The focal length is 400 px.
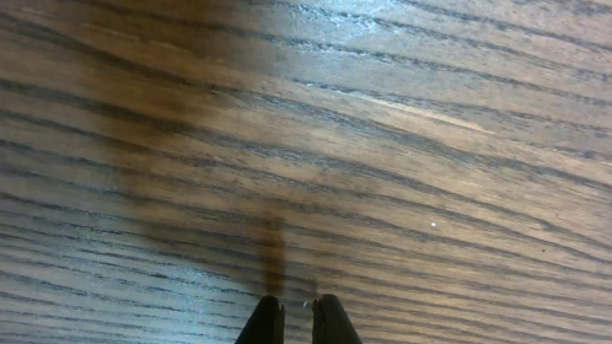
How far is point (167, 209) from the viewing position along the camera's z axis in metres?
0.09

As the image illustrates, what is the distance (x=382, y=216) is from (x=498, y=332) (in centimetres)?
6.2

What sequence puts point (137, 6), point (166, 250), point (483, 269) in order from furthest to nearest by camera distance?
1. point (483, 269)
2. point (166, 250)
3. point (137, 6)

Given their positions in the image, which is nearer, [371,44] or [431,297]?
[371,44]

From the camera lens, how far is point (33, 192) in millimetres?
77

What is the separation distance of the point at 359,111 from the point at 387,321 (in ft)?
0.20

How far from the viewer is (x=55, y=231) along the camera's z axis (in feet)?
0.27

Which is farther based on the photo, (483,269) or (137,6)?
(483,269)

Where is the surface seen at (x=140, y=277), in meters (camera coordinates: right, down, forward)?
(-0.038, 0.024, 0.090)

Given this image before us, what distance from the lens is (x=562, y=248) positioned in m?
0.11

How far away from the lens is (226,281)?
9.5 cm

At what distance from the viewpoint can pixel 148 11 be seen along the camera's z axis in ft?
0.22

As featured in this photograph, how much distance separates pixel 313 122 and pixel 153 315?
2.40 inches

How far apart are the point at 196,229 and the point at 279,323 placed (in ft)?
0.09

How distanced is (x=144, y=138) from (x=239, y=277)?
0.131 feet

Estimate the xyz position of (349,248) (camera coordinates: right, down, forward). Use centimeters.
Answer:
(1.1, 1.9, 9.8)

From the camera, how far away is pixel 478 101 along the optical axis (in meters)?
0.09

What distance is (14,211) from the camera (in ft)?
0.26

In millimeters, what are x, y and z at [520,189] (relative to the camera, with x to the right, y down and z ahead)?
(53, 4, 101)

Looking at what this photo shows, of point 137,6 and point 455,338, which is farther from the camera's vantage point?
point 455,338

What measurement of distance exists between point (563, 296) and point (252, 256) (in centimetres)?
9.6

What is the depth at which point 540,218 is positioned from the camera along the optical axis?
106 mm

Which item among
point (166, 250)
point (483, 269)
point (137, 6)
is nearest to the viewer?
point (137, 6)
